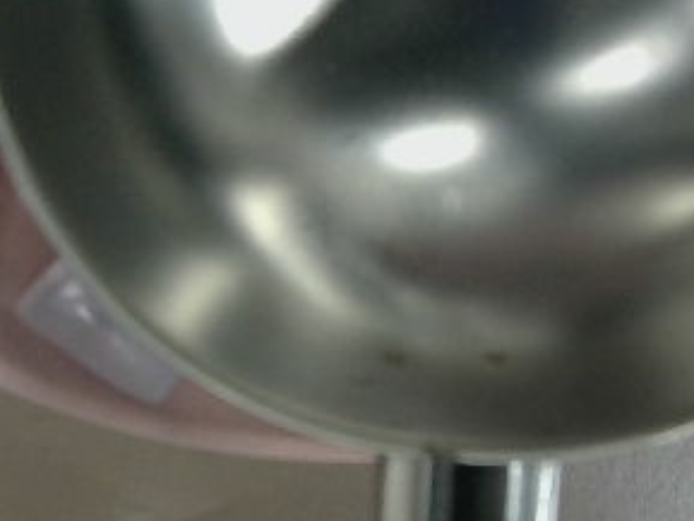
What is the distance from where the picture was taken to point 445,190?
12.4cm

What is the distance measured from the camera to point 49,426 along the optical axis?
0.28 metres

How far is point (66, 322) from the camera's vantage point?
0.15 m

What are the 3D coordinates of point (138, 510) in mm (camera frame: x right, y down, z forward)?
(-55, 66, 300)

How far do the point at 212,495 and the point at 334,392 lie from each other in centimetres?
20.0

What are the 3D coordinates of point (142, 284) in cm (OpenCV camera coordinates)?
(-2.1, 0.2, 11.3)

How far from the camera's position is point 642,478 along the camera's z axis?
338 millimetres

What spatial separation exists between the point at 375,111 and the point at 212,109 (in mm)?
18

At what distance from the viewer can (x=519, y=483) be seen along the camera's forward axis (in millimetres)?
114

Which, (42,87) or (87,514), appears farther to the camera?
(87,514)

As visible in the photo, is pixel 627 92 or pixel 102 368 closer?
pixel 627 92

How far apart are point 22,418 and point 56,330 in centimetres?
13.3

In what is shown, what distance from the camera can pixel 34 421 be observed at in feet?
0.90

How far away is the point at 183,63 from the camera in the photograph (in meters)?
0.12

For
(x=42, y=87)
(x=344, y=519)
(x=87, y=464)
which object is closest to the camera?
(x=42, y=87)

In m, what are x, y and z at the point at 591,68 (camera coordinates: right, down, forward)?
(0.027, -0.022, 0.123)

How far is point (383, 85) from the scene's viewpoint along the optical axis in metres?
0.12

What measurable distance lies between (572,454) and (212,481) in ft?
0.66

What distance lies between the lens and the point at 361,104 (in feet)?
0.41

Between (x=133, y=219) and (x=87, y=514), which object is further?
(x=87, y=514)

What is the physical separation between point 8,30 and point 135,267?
28 mm

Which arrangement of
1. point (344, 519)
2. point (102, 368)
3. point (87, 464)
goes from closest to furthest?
point (102, 368) < point (87, 464) < point (344, 519)

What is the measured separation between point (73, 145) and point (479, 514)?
56 mm
